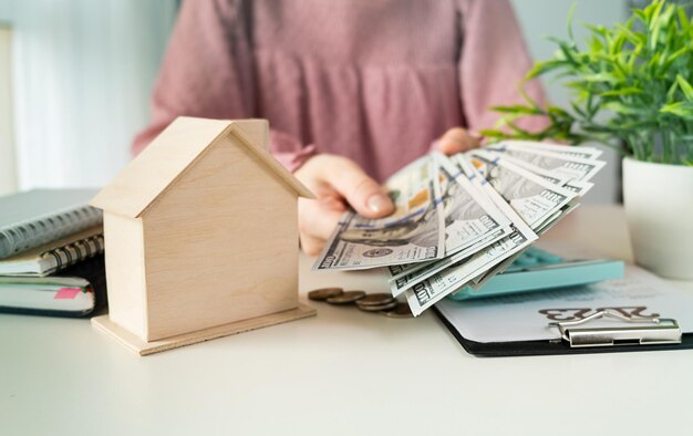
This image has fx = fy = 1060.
Along the camera's viewing axis, the coin located at column 347, row 298 is fifty-seven centimetres out.
The real-world width of the wooden house model is close to ten centimetres.
Measured end to end, the coin located at column 347, row 298 is approximately two centimetres.
The depth at the metal clipboard clip is fifty centimetres.
